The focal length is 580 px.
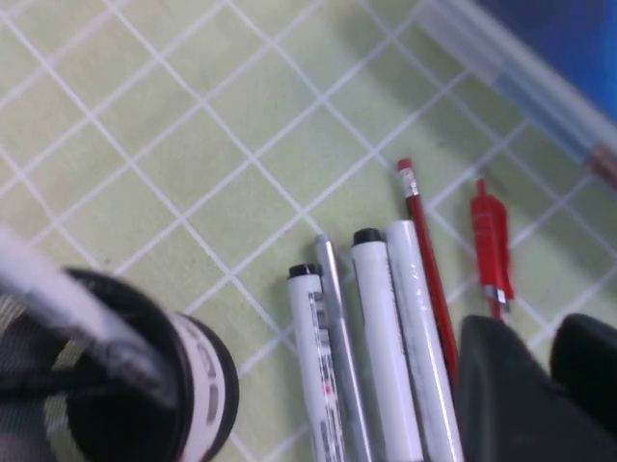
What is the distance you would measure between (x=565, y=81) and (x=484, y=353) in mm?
181

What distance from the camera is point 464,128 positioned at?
290 millimetres

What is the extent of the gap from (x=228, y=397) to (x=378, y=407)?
2.67 inches

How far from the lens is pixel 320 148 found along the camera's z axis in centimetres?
29.5

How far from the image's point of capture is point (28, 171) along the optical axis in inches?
12.12

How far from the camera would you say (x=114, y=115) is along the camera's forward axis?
0.31 metres

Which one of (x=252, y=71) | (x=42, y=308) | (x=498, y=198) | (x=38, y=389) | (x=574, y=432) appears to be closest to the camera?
(x=574, y=432)

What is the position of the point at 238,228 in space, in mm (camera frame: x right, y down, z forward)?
(-32, -5, 292)

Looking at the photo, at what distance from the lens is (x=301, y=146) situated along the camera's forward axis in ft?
0.97

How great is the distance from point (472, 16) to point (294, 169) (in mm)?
107

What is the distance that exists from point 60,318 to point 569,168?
0.23 meters

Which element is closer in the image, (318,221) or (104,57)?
(318,221)

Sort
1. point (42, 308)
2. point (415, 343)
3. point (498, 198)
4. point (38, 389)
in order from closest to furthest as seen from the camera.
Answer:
point (42, 308) < point (38, 389) < point (415, 343) < point (498, 198)

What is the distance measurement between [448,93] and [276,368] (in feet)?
0.53

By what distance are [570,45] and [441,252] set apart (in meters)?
0.10

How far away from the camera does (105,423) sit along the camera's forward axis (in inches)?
10.84

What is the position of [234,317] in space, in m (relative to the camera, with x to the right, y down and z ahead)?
(-0.033, 0.038, 0.283)

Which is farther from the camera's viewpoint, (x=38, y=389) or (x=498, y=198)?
(x=498, y=198)

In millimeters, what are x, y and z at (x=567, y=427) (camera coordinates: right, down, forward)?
(32, 23, 72)

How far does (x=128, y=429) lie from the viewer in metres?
0.27

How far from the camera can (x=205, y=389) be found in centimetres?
21.9

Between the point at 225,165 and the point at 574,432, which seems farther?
the point at 225,165

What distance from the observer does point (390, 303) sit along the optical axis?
26.2cm
